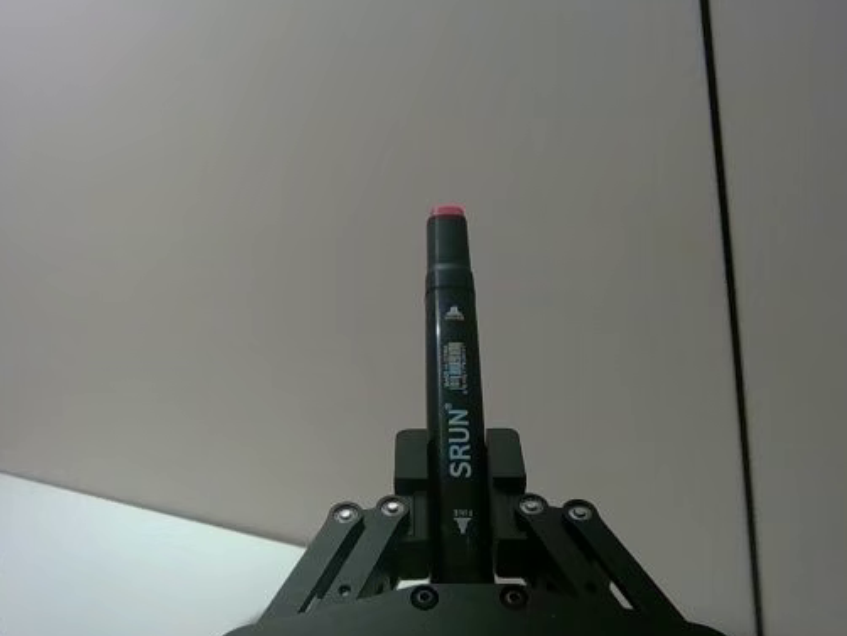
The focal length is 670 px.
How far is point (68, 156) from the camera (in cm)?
60.4
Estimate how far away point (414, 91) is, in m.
0.395
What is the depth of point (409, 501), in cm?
15.2
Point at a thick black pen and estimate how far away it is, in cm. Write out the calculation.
Position in the image: (463, 544)
Edge pixels: (428, 395), (482, 393)
Span in pixels = √((482 - 428)² + (395 - 393)²) = 54 px
Real span ≈ 1.3 cm
Distance from the camera = focal length × real span / span in pixels = 670 × 1.3 / 54 = 16.1 cm
